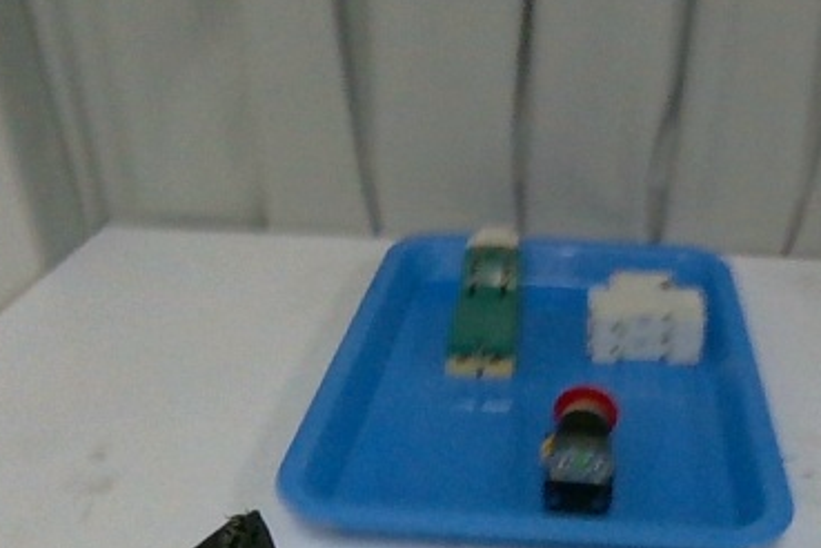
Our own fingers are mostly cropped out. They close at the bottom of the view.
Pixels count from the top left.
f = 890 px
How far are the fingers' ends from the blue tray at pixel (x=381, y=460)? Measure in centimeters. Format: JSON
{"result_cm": 42.9}
